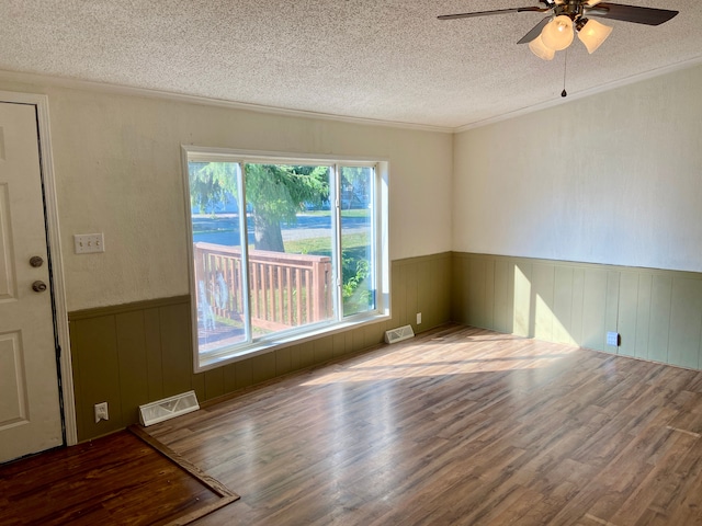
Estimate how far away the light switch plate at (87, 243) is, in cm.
299.6
